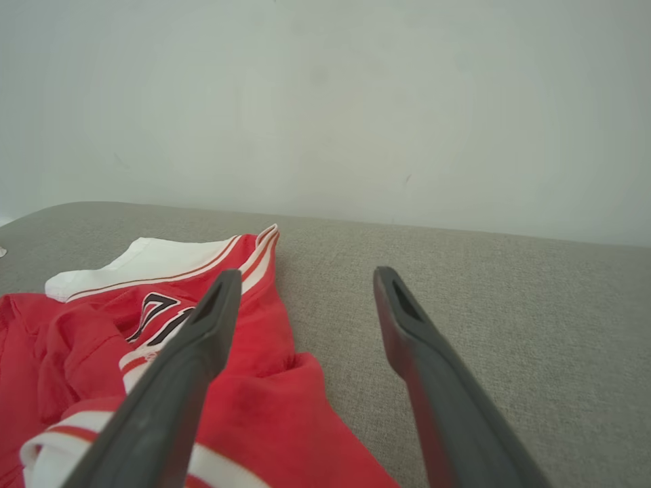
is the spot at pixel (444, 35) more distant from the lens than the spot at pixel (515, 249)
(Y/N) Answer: Y
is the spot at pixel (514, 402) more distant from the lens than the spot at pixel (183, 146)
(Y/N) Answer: N
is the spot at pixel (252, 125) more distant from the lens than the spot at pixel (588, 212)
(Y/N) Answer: Y
